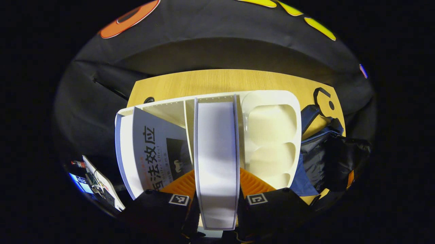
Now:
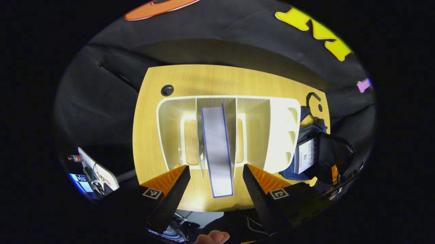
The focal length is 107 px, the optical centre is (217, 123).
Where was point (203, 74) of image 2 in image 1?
[184, 81]
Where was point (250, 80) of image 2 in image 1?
[237, 81]
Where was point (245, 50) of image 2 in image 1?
[219, 46]
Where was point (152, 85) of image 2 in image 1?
[137, 97]
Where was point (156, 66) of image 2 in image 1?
[143, 79]
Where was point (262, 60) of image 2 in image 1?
[245, 54]
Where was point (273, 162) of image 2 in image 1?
hidden
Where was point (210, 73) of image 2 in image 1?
[192, 79]
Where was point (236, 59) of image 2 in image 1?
[215, 59]
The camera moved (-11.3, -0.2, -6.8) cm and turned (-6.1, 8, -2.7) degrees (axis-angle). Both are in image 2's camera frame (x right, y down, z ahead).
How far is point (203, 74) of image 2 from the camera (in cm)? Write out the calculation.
In image 1: (184, 81)
Lens distortion: too large to triangulate
Estimated depth ≈ 41.2 cm
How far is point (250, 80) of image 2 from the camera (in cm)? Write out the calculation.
In image 1: (237, 81)
Lens distortion: too large to triangulate
Estimated depth ≈ 43.0 cm
